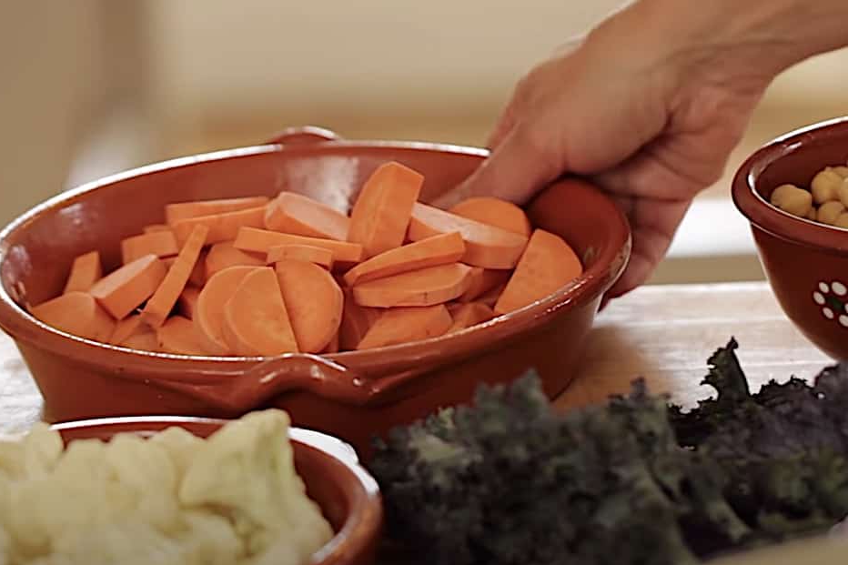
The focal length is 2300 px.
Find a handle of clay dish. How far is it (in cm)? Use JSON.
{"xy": [285, 381], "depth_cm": 84.6}
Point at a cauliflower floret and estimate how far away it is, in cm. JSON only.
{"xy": [258, 487], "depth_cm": 74.0}
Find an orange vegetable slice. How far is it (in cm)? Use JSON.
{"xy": [289, 239], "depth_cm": 95.6}
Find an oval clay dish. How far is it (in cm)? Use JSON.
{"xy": [287, 379], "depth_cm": 84.6}
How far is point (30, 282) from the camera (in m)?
0.99
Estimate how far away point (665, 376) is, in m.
0.98
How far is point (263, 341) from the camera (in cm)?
89.8
